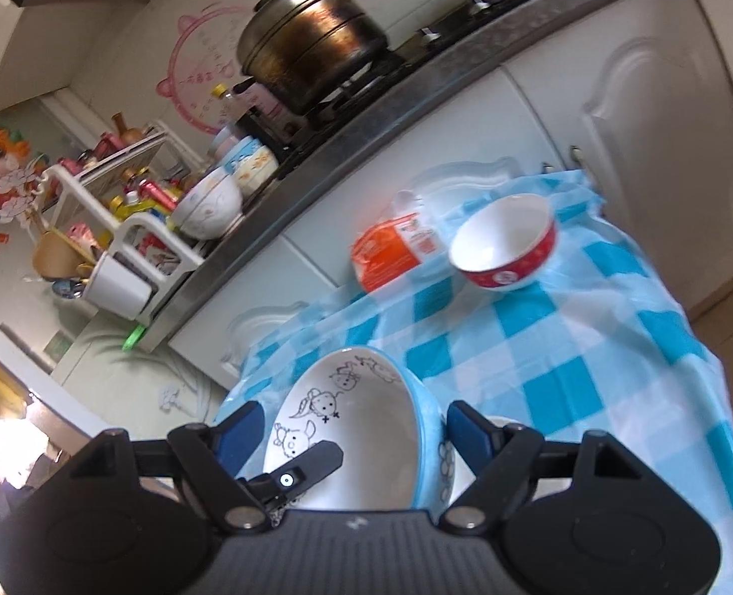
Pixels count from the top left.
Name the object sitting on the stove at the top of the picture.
A metal cooking pot.
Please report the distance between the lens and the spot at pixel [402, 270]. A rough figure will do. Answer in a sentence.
The camera sees the spot at pixel [402, 270] at a depth of 467 millimeters.
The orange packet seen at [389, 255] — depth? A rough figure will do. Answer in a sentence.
Measured from the camera, the orange packet seen at [389, 255] is 462 millimeters away.
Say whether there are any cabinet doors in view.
Yes, there are white cabinet doors below the counter.
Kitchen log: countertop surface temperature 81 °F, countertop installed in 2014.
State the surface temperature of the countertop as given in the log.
81 °F
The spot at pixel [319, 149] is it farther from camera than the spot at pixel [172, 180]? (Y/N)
N.
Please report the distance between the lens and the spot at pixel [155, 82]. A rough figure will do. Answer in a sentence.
Relative to the camera, the spot at pixel [155, 82] sits at a depth of 828 millimeters.
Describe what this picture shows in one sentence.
A black gripper is at a bowl with cartoon drawings inside it, on a blue and white checkered cloth in a kitchen, with another bowl, an orange and white packet, white cabinets and a cluttered counter beyond.
